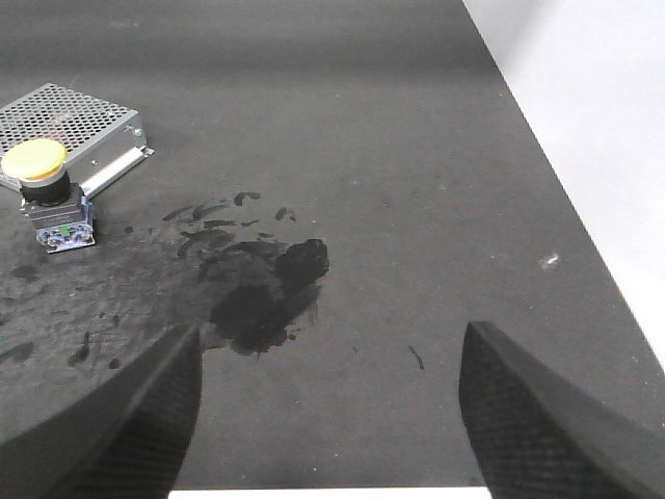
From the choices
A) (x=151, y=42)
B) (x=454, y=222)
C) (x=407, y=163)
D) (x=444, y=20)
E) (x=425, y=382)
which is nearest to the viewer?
(x=425, y=382)

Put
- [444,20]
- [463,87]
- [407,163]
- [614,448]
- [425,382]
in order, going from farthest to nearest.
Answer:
1. [444,20]
2. [463,87]
3. [407,163]
4. [425,382]
5. [614,448]

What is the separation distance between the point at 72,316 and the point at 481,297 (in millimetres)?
274

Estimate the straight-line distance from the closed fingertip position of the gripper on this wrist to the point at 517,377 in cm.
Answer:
4.4

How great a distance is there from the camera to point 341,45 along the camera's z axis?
64.1 centimetres

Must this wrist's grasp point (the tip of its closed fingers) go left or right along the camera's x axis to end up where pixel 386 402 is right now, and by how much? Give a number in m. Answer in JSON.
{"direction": "right", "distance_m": 0.031}

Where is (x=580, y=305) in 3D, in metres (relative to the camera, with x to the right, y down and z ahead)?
(0.168, 0.048, 0.351)

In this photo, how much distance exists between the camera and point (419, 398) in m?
0.301

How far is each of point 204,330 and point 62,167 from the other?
5.67 inches

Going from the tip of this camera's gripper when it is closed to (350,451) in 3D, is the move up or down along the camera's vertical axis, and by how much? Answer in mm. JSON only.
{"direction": "down", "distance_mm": 88}

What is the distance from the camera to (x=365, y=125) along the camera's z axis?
510 mm

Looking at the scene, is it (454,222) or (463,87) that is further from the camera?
(463,87)

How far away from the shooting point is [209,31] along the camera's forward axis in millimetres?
663

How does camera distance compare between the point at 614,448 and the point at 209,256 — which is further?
the point at 209,256

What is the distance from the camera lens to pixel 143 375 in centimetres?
9.0

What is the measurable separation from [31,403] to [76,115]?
0.251m

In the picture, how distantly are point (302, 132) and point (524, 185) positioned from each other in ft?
0.688

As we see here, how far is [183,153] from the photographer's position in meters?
0.472

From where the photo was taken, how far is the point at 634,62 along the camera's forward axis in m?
0.348

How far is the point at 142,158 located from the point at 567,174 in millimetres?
369

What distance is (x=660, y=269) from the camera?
0.322m

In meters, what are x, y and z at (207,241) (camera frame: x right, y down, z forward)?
(-0.095, 0.006, 0.391)

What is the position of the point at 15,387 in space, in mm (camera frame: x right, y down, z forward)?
(-186, 90, 303)

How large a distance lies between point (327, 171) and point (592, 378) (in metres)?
0.259

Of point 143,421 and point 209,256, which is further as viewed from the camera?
point 209,256

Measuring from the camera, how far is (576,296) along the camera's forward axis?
1.167ft

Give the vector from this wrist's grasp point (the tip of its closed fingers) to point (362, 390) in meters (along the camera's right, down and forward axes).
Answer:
(0.018, 0.063, 0.184)
